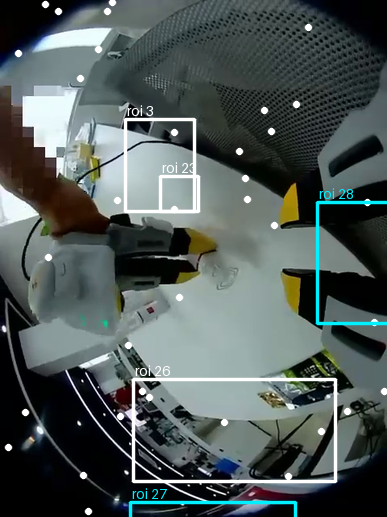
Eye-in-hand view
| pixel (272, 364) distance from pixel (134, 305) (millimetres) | 332 |
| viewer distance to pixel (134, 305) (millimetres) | 383 |
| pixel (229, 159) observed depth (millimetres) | 211 |
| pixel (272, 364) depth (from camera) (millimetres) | 220 |
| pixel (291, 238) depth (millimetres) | 172 |
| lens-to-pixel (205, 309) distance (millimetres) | 303 |
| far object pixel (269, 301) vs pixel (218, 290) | pixel (218, 290) |
